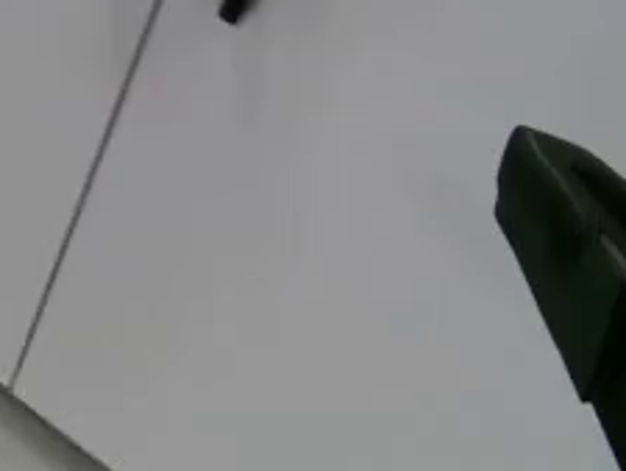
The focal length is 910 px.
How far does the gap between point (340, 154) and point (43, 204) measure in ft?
0.812

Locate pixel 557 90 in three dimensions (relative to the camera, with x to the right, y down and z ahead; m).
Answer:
(0.097, -0.061, 0.407)

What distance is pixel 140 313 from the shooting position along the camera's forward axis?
635 millimetres

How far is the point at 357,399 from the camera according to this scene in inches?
23.06

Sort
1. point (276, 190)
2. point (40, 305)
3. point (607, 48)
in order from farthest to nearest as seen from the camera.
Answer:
point (40, 305) > point (276, 190) > point (607, 48)

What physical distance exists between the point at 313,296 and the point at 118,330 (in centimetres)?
18.6

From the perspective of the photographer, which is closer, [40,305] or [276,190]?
[276,190]

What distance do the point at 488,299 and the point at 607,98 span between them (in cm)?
12.9

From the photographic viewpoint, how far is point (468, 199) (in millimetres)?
458

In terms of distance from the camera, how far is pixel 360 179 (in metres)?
0.477

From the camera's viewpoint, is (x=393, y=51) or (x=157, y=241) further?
(x=157, y=241)

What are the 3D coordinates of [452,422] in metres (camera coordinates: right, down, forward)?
(0.074, 0.106, 0.560)

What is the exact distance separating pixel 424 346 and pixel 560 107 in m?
0.172

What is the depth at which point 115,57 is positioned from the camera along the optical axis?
0.501m

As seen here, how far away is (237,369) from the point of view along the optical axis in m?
0.622

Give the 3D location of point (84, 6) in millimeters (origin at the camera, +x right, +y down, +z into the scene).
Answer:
(-126, -127, 487)

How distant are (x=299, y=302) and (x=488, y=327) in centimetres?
10.9

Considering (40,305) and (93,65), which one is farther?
(40,305)

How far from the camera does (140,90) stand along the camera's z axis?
50.6 centimetres

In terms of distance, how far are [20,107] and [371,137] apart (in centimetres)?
23.9

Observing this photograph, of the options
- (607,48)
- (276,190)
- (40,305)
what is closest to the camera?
(607,48)

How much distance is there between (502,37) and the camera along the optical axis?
40.1cm

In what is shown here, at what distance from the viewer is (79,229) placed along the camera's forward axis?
2.003 ft
